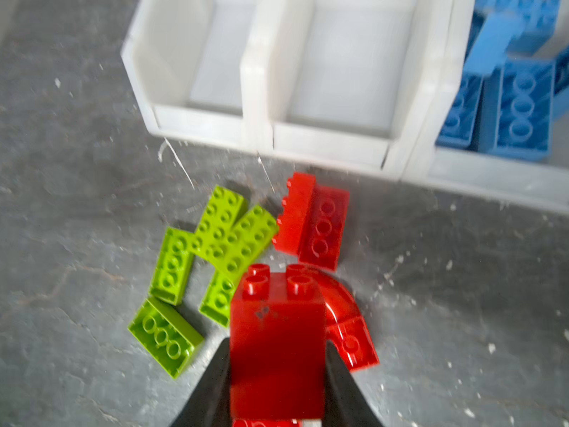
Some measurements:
How far back from the lens is the spot at (233, 302)?
[A] 7.8 cm [B] 13.4 cm [C] 22.8 cm
A

Range to the spot at (222, 231)?
[A] 14.4 cm [B] 48.6 cm [C] 21.6 cm [D] 32.4 cm
C

is the camera less than 10 cm away from the spot at (340, 296)
[A] Yes [B] No
B

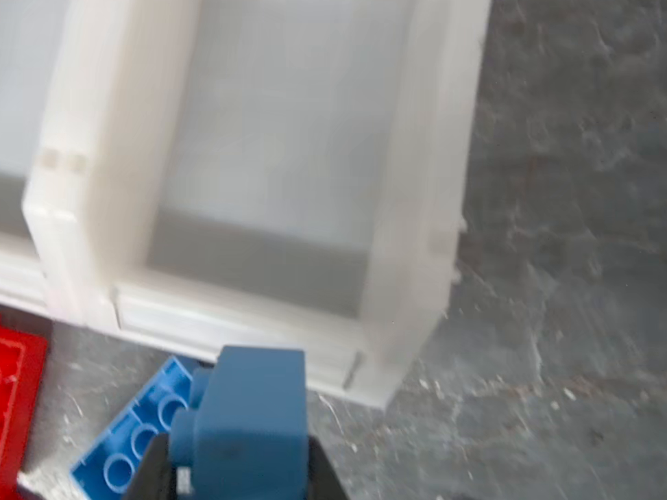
How far back from the lens is the spot at (489, 441)?
[A] 12.2 cm [B] 21.9 cm
B

Range to the spot at (245, 488)?
[A] 3.9 cm [B] 33.2 cm [C] 8.0 cm [D] 16.3 cm
C

is the camera less than 20 cm away from the spot at (125, 78)
[A] No [B] Yes
B

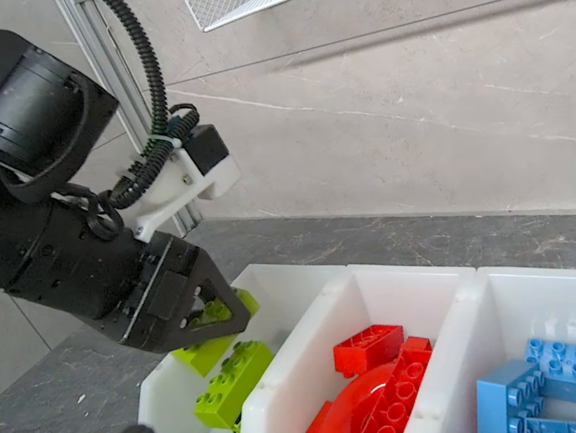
How far back from the lens is the spot at (488, 416)?
[A] 26.7 cm [B] 116.4 cm [C] 55.8 cm [D] 242.8 cm
A

Range to the spot at (476, 343)?
[A] 89.4 cm [B] 51.3 cm [C] 29.4 cm [D] 155.7 cm
C

is the camera less than 40 cm away from the spot at (155, 21)
[A] Yes [B] No
B

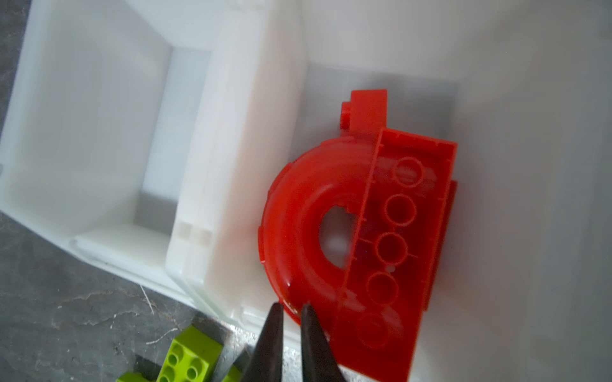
How far back from the lens is the spot at (144, 61)?
[A] 16.6 cm [B] 8.5 cm
A

Range to the spot at (256, 143)?
[A] 10.0 cm [B] 4.6 cm
A

is the camera less than 12 cm away from the spot at (127, 177)
[A] No [B] Yes
A

